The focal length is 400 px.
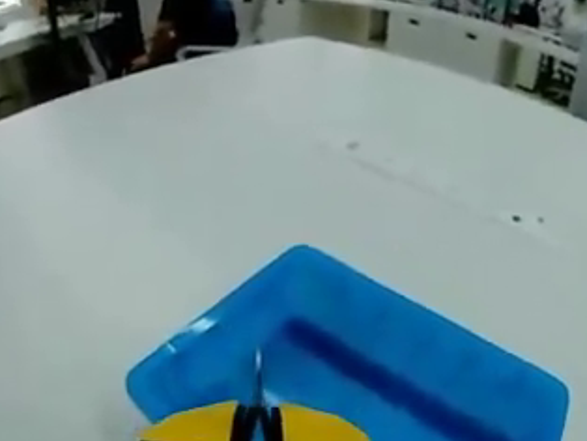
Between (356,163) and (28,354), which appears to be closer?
(28,354)

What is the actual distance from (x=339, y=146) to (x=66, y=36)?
5.708 ft

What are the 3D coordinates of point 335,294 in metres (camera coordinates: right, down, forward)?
(0.023, 0.040, 0.210)

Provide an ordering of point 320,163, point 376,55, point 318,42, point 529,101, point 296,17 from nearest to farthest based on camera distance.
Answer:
point 320,163
point 529,101
point 376,55
point 318,42
point 296,17

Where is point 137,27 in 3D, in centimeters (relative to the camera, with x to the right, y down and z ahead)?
(-93.6, -119.4, 208.2)

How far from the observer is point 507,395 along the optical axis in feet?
0.531

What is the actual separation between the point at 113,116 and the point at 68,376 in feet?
1.361

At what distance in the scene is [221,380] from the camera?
7.67 inches

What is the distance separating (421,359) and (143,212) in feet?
0.823

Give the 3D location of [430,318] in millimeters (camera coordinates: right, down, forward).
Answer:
(67, 47, 180)

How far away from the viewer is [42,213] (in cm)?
31.1

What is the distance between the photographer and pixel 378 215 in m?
0.341

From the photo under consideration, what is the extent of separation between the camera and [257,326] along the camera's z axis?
0.205m

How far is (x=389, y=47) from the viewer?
7.837 feet

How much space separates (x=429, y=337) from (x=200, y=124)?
0.393 metres

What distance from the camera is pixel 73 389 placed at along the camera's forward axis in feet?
0.599

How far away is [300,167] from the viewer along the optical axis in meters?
0.402

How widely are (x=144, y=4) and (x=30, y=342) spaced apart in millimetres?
4524

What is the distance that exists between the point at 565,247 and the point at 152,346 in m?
0.366

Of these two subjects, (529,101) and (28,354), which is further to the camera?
(529,101)

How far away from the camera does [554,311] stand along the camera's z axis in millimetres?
253

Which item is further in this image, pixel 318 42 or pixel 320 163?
pixel 318 42

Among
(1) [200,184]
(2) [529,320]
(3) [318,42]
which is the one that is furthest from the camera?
(3) [318,42]
